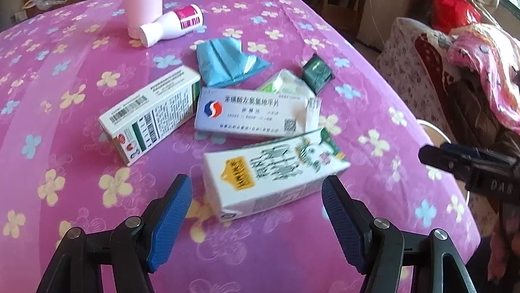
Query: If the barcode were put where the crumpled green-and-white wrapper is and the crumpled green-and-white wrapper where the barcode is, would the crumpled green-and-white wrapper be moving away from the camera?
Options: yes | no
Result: no
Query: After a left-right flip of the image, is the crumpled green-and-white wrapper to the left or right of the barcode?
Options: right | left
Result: left
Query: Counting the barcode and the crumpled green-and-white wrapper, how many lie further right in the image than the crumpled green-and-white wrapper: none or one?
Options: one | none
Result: none
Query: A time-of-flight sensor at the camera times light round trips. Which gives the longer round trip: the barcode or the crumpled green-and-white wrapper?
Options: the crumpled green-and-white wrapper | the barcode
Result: the crumpled green-and-white wrapper
